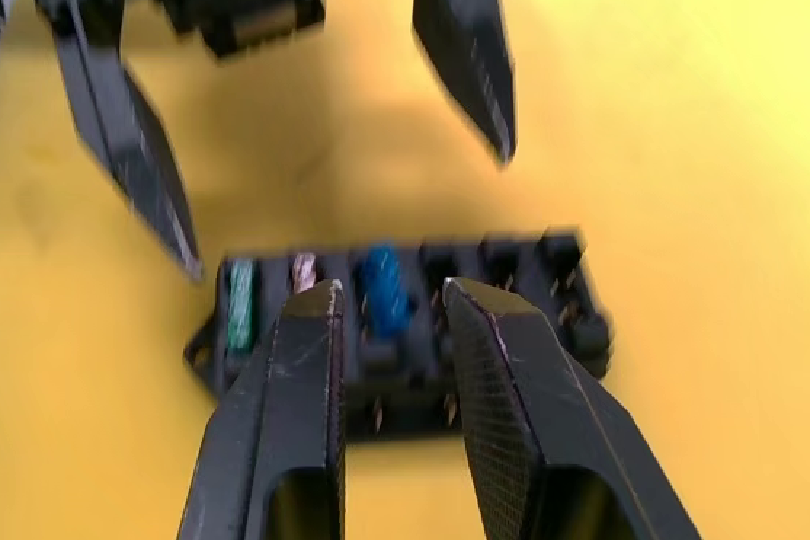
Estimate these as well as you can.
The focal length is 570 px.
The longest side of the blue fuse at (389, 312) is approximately 2.2 cm.
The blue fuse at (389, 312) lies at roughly 12.7 cm from the camera.
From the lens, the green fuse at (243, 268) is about 13.4 cm away.
